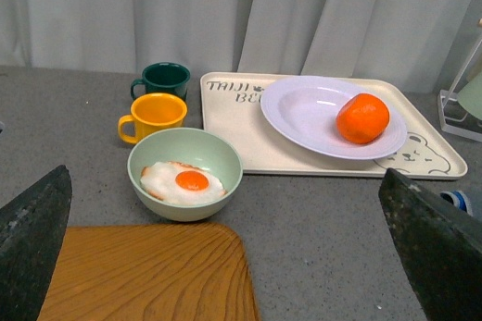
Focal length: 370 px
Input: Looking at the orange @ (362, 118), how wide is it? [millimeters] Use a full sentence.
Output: Measured across, the orange @ (362, 118) comes to 75mm.
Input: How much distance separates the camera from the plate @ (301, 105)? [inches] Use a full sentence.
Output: The distance between the lens and the plate @ (301, 105) is 26.0in.
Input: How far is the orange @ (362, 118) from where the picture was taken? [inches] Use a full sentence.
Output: Along the camera's viewing axis, the orange @ (362, 118) is 21.1in out.
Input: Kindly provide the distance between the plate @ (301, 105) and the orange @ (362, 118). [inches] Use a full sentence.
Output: Measured in 3D, the distance from the plate @ (301, 105) to the orange @ (362, 118) is 5.4in.
